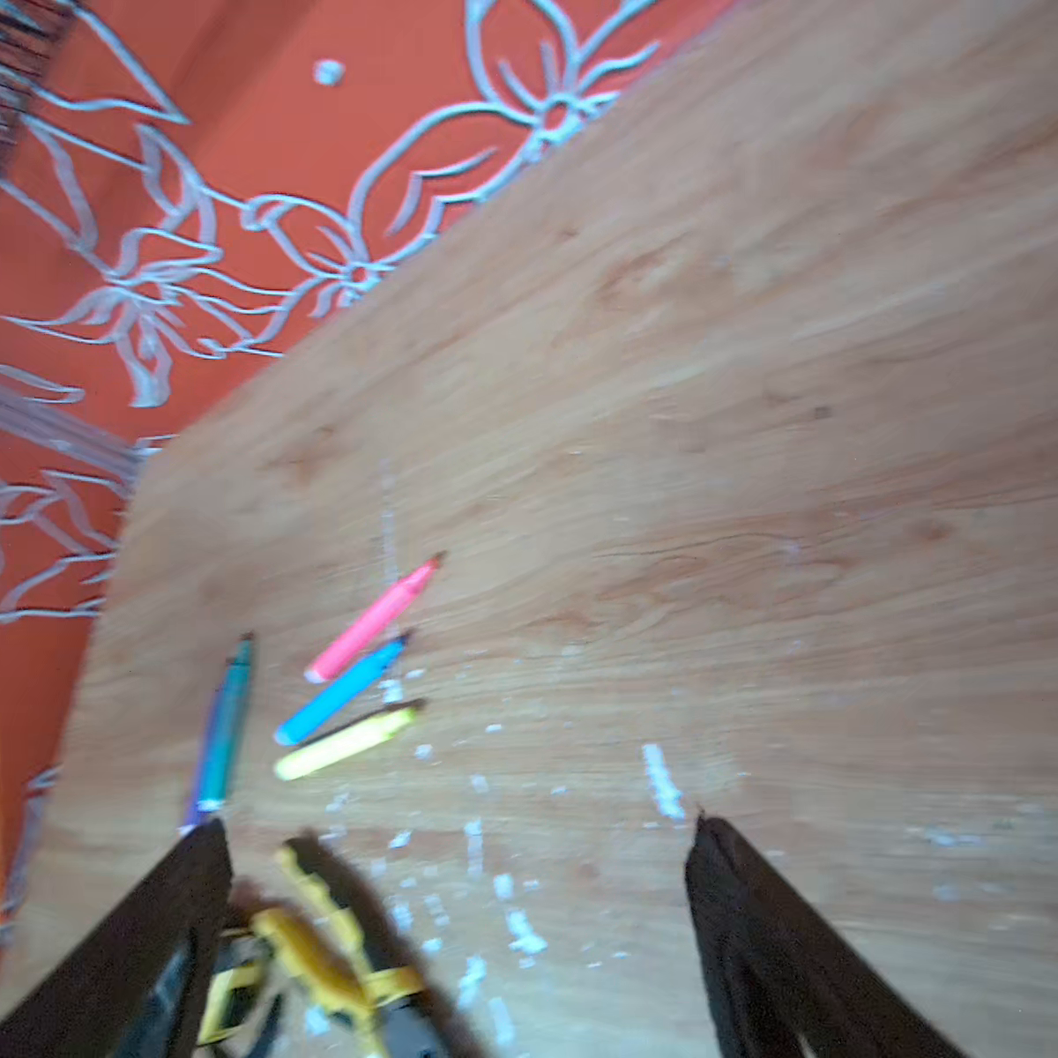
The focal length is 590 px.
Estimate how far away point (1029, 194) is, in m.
0.229
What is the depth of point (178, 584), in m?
0.632
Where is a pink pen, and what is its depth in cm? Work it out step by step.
Position in the image: (412, 585)
Opposite edges: (312, 682), (441, 553)
Size in the image = √((441 − 312)² + (682 − 553)²) = 182 px
Real size ≈ 12.5 cm
Distance from the camera = focal length × real size ÷ size in the image = 590 × 12.5 ÷ 182 = 40.5 cm
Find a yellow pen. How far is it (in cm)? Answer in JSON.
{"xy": [359, 736], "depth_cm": 35.6}
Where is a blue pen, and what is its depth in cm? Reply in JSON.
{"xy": [359, 677], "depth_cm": 37.5}
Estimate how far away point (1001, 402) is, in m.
0.212
